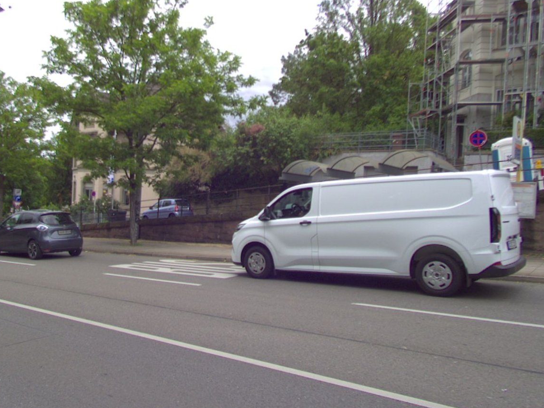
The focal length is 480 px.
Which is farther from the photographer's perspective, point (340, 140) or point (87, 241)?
point (340, 140)

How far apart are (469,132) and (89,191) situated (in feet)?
103

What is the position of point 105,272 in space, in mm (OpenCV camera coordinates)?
(-3973, 1603, 10875)

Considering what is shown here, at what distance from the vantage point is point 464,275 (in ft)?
25.6

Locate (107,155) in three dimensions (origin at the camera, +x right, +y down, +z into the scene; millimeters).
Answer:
(-6606, -1906, 18319)

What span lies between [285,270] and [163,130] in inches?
349

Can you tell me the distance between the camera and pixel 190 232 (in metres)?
19.7

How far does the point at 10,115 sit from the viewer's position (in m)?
22.6

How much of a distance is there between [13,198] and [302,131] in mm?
31497

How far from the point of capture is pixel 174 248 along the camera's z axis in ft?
55.7

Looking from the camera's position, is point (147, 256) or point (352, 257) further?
point (147, 256)

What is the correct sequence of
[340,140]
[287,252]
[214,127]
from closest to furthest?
[287,252]
[214,127]
[340,140]

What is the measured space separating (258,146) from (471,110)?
1096 centimetres

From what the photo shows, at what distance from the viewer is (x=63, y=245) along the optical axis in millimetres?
13576

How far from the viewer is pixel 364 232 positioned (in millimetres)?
8686

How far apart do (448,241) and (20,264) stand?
10.9 metres

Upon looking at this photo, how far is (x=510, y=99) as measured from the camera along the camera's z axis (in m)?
24.9

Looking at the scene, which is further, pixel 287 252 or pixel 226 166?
pixel 226 166

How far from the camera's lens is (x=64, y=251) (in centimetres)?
1370

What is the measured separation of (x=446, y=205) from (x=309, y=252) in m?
2.52

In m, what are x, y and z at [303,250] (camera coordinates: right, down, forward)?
(0.58, 0.88, 9.36)

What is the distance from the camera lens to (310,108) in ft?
119

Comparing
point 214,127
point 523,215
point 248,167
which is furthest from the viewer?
point 248,167
